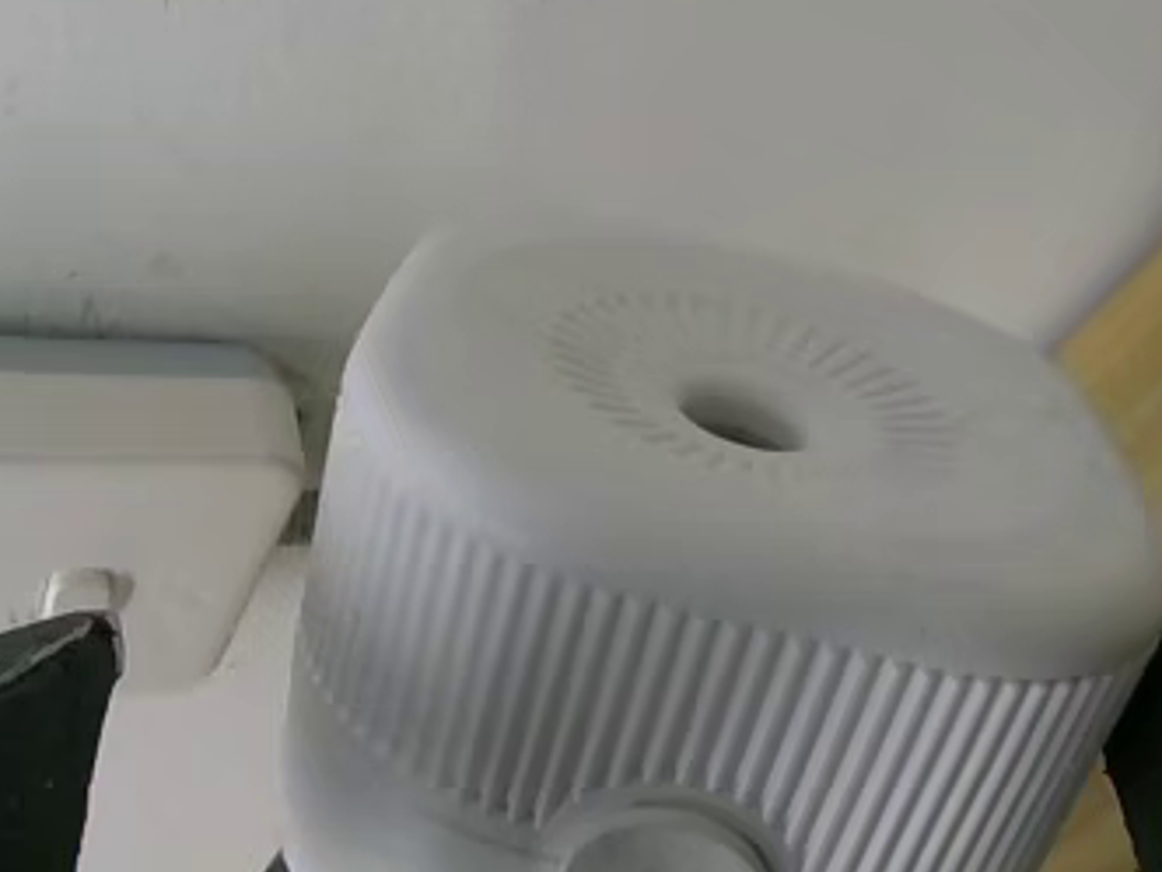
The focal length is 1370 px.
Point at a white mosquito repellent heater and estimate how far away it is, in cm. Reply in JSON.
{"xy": [719, 614], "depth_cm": 7.6}
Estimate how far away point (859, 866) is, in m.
0.083
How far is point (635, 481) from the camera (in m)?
0.079
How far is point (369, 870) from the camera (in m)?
0.089
